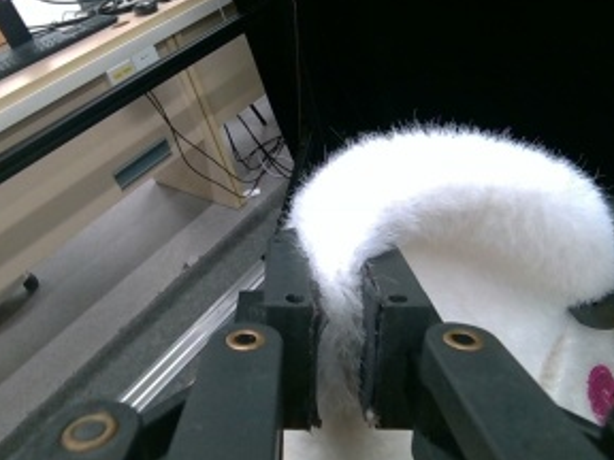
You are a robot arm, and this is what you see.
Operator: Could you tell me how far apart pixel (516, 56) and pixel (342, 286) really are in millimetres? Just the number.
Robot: 1259
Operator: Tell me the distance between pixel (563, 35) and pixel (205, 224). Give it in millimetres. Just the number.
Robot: 1230
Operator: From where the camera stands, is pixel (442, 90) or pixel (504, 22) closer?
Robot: pixel (504, 22)
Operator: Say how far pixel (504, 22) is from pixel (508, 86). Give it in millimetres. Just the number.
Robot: 170
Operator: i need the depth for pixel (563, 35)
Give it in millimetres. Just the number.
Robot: 1069
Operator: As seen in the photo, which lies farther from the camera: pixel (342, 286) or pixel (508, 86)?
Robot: pixel (508, 86)
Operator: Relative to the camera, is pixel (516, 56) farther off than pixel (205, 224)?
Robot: nope
